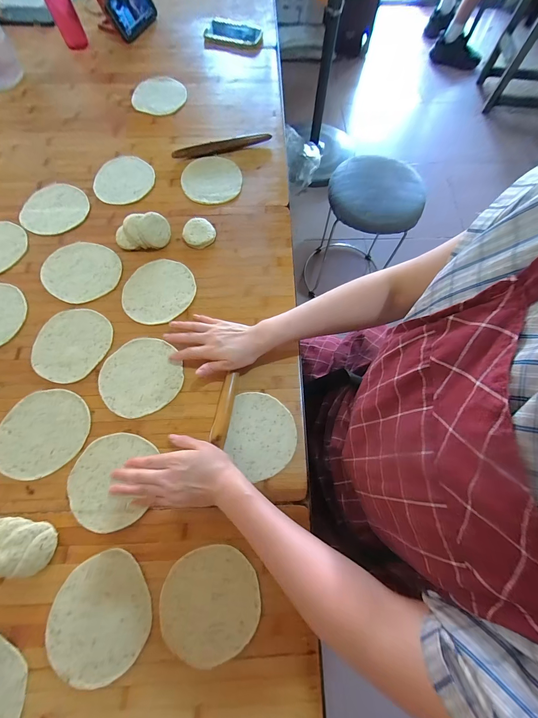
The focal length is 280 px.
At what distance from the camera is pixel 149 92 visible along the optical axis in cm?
69.8

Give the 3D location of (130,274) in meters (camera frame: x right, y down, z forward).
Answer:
(-0.266, -0.162, 0.539)

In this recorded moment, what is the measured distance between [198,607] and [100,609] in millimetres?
129

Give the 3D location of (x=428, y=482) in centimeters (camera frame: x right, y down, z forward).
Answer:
(12.4, 9.6, 21.9)

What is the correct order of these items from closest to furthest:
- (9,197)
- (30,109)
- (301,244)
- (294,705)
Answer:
(294,705)
(9,197)
(30,109)
(301,244)

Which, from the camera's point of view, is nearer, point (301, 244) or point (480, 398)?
point (480, 398)

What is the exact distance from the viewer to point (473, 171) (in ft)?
5.237

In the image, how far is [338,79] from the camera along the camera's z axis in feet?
6.844

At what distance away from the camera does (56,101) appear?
698 millimetres

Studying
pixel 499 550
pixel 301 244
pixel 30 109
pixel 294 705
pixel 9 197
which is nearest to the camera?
pixel 499 550

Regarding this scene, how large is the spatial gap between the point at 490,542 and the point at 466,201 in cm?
196.9

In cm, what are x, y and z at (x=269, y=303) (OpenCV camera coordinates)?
(0.0, -10.4, 52.9)

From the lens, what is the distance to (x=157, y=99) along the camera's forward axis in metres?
0.691

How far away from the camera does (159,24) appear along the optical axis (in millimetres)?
825

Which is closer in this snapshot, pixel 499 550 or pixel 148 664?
pixel 499 550

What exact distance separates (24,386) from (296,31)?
8.554ft

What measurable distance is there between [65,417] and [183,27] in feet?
3.691

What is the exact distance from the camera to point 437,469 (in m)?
0.211

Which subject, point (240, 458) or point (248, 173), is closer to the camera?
point (240, 458)

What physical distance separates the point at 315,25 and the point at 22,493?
2.782 meters

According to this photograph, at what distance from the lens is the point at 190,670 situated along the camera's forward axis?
35.7 centimetres

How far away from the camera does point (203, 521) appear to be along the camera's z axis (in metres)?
0.408

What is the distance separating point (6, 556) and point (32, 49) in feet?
4.052
